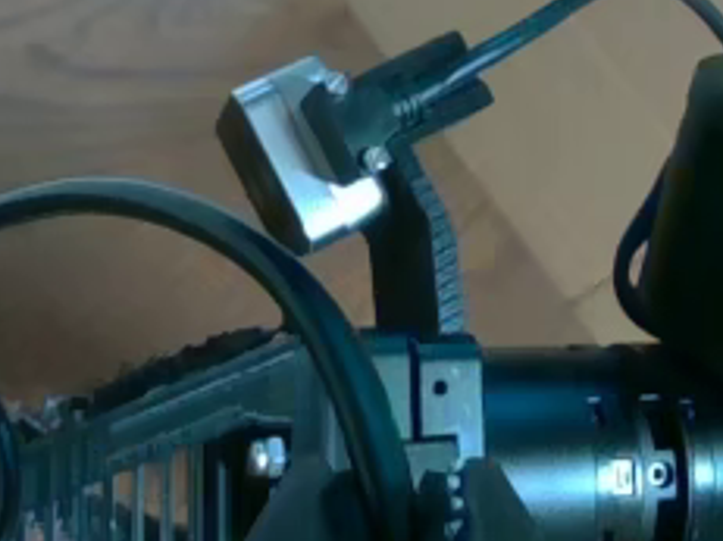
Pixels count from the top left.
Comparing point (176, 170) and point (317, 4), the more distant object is point (317, 4).
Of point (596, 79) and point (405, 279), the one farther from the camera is point (596, 79).
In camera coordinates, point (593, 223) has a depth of 0.91 m.
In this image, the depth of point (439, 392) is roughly 0.19 m.
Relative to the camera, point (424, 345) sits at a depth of 0.20 m.
